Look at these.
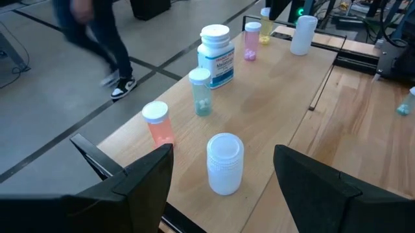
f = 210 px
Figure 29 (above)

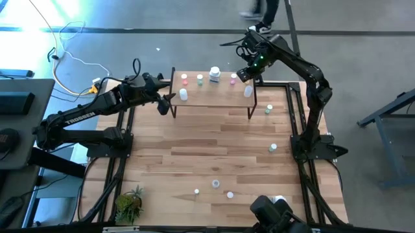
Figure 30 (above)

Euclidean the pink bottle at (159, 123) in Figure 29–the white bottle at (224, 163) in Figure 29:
3.2 inches
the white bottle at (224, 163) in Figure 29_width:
1.3 inches
